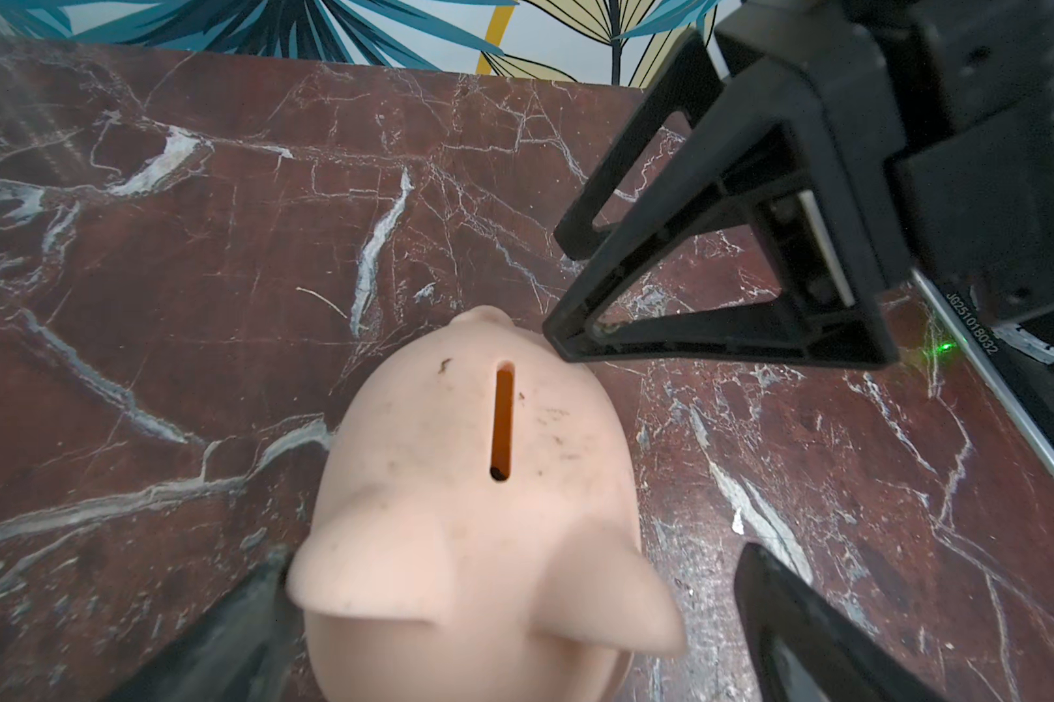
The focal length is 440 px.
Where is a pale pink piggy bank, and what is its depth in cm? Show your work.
Position in the image: (485, 548)
Edge pixels: (288, 584), (633, 477)
Size in the image = sqrt((633 - 288)^2 + (584 - 477)^2) = 361 px
Real size: about 8.1 cm
Distance from the camera = focal length * real size / size in the image = 440 * 8.1 / 361 = 9.9 cm
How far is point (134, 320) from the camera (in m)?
0.221
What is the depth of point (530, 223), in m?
0.297
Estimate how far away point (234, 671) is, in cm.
7.4
